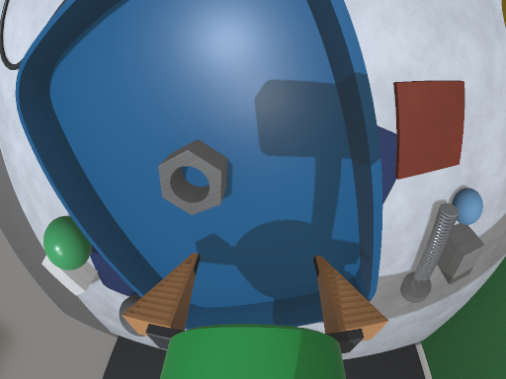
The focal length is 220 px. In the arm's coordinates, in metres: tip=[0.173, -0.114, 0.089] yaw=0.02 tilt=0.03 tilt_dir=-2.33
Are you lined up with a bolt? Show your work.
Bolt: at (430, 257)
Going straight down, the gripper lands at: (258, 227)
Error right in the picture ≈ 0.166 m
Error up in the picture ≈ -0.023 m
Picture right, in the arm's axes = (cos(yaw), sin(yaw)) = (cos(0.02), sin(0.02)) = (1.000, 0.020)
Picture up, in the arm's axes = (-sin(yaw), cos(yaw)) = (-0.020, 1.000)
Move = error right · picture right + error up · picture up = 0.166 · (1.000, 0.020) + (-0.023) · (-0.020, 1.000) = (0.166, -0.020) m
Goal = tip + move = (0.173, -0.114) + (0.166, -0.020) = (0.339, -0.134) m
Length of the move = √(0.166² + (-0.020)²) = 0.167 m
Lined up (within 0.02 m)? 0.167 ≥ 0.02, so no
